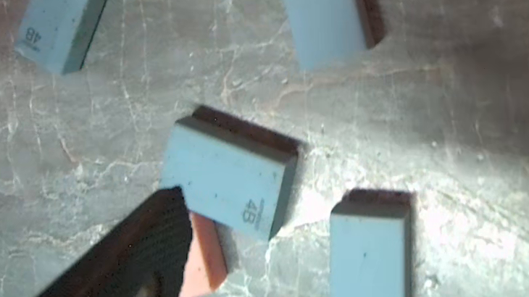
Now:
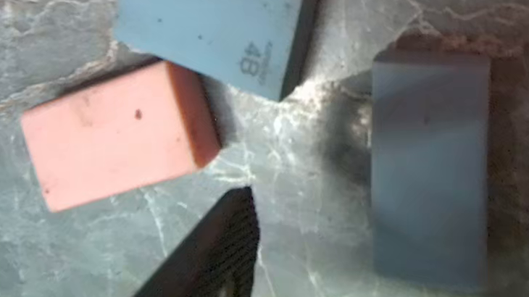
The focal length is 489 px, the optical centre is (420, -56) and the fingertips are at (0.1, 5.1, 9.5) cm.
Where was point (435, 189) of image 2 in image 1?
out of view
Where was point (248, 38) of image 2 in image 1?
[248, 197]
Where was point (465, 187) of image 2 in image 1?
out of view
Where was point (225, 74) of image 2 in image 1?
[232, 221]
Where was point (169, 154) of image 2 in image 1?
[193, 280]
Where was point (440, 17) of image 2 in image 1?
[377, 178]
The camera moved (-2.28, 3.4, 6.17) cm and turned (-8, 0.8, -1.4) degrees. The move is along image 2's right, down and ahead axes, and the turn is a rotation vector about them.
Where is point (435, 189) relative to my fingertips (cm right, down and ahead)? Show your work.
Same point in image 1: out of view, so can't triangulate
Depth ≈ 10.3 cm
Right of the camera ≈ 0.3 cm
Down from the camera ≈ 4.8 cm
Offset = (right, down, depth) − fingertips = (0.3, 4.8, 10.3) − (0.1, 5.1, 9.5) = (0.2, -0.3, 0.8) cm
Between the fingers? maybe
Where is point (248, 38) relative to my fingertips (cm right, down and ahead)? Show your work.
Same point in image 1: (248, 197)
Lens distortion: small, but non-square pixels can throw off triangulation
Depth ≈ 10.8 cm
Right of the camera = (x − centre x) × depth ÷ focal length = (248 − 420) × 10.8 ÷ 489 = -3.8 cm
Down from the camera = (y − centre y) × depth ÷ focal length = (38 − (-56)) × 10.8 ÷ 489 = 2.1 cm
Offset = (right, down, depth) − fingertips = (-3.8, 2.1, 10.8) − (0.1, 5.1, 9.5) = (-3.9, -3.0, 1.3) cm
Between the fingers? no
